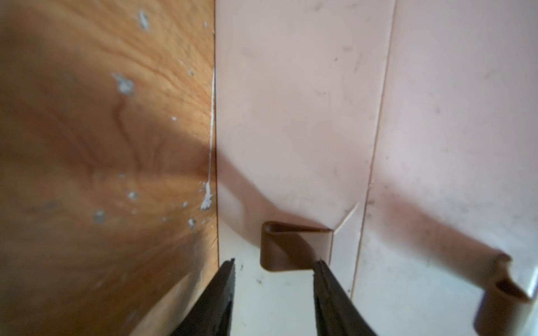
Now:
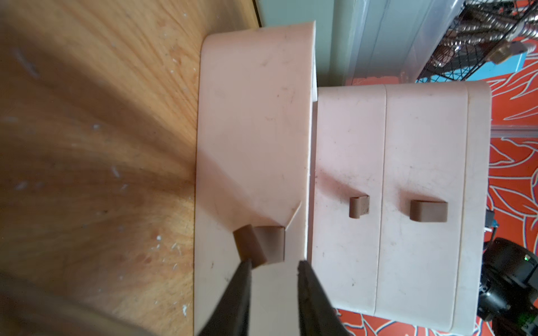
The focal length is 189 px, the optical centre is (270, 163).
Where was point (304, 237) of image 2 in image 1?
moved
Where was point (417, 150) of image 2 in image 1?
out of view
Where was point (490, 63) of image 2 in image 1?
out of view
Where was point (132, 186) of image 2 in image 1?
moved
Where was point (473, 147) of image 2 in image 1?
out of view
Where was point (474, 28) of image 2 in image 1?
out of view
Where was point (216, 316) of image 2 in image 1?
on the gripper
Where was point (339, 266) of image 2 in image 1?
out of view
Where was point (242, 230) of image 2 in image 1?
moved
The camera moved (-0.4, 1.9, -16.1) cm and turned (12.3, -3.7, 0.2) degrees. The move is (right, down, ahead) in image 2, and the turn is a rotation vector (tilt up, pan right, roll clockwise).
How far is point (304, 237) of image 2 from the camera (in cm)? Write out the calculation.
In image 1: it moved, so can't triangulate
Estimated depth ≈ 11.0 cm
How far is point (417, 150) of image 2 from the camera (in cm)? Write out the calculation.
In image 1: out of view, so can't triangulate
Estimated depth ≈ 20.7 cm
